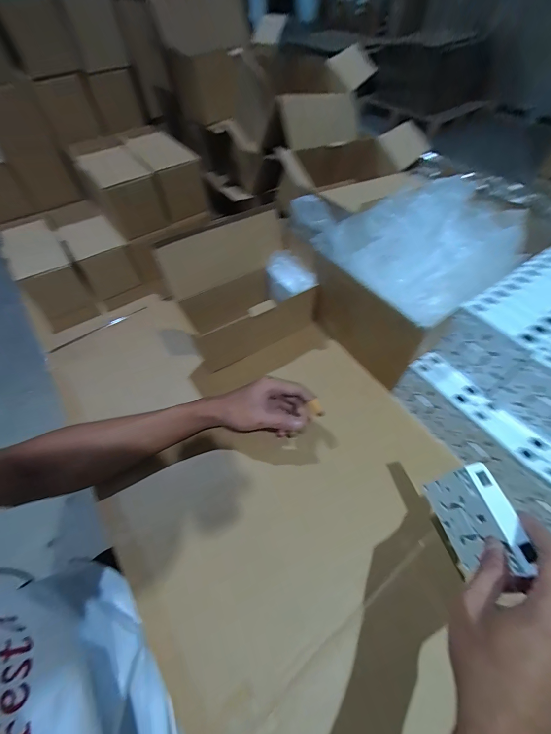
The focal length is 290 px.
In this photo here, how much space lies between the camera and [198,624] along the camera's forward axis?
36.0 cm

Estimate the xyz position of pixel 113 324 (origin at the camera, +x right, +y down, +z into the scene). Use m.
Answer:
(-0.303, -0.080, 0.543)

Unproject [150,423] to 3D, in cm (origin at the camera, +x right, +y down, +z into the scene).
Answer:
(-16.6, 7.6, 38.7)

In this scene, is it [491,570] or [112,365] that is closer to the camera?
[491,570]

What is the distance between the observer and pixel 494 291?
356mm

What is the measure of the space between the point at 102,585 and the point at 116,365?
355mm

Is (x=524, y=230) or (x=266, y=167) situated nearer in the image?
(x=524, y=230)

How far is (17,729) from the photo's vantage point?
0.203m

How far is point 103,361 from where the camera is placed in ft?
1.849

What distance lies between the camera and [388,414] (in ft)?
1.544

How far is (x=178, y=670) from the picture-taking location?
340 mm

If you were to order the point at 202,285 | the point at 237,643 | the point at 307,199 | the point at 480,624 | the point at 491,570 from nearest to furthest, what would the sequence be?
the point at 480,624, the point at 491,570, the point at 237,643, the point at 307,199, the point at 202,285

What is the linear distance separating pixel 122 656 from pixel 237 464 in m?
0.233

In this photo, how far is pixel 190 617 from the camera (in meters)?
0.366

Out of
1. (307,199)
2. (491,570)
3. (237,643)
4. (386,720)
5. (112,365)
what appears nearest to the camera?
(491,570)

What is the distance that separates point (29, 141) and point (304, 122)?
0.630m

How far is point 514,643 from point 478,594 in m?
0.033

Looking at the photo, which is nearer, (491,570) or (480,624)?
(480,624)

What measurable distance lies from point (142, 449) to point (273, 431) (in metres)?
0.184

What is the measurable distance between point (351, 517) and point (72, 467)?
0.357 metres

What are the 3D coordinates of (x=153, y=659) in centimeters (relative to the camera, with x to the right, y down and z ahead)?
(-14.5, 34.8, 34.6)

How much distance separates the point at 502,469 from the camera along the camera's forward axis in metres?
0.356

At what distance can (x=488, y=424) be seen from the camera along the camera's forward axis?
0.355 m
